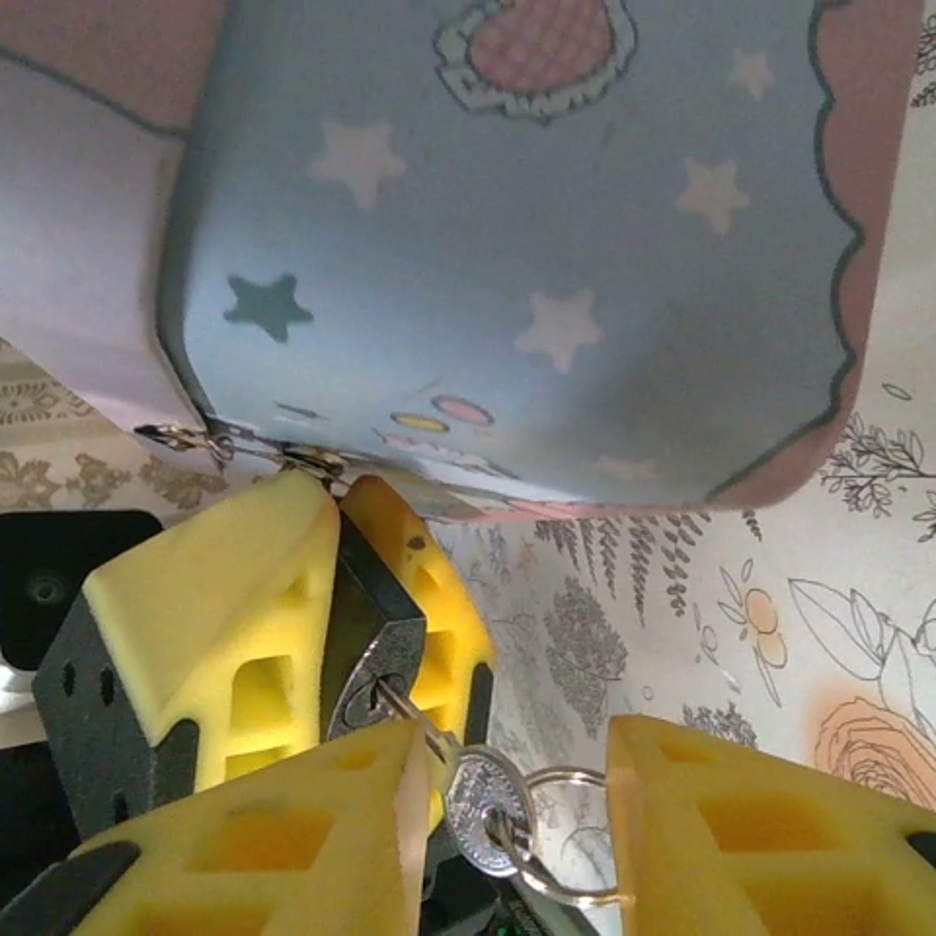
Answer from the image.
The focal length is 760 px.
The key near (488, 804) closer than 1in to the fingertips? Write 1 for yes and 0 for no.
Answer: 0
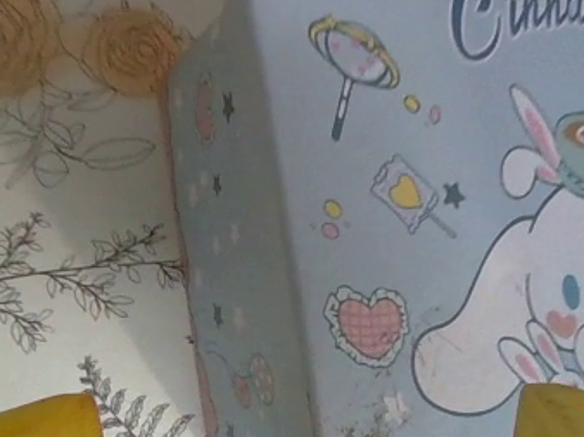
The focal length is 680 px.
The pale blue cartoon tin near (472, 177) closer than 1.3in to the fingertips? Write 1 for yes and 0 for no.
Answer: 0
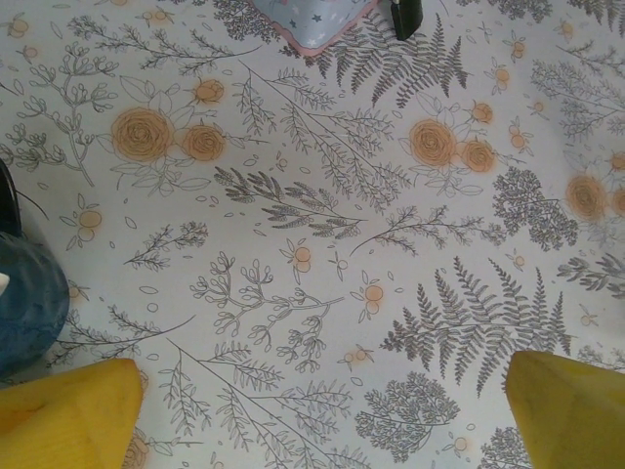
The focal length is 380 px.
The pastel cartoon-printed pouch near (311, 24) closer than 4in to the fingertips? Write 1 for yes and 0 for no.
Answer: 0
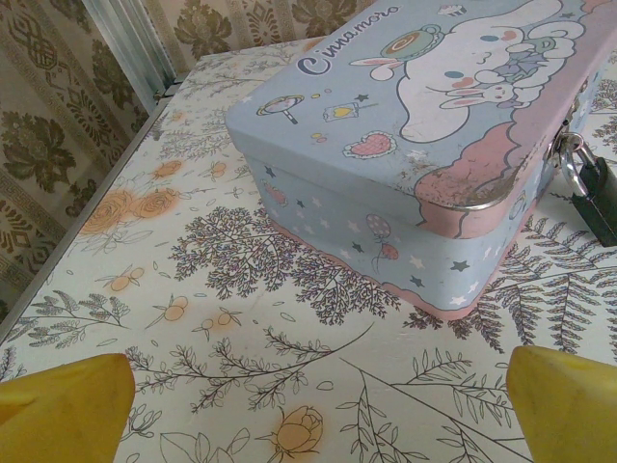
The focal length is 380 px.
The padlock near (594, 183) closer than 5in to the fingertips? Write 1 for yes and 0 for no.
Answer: 0
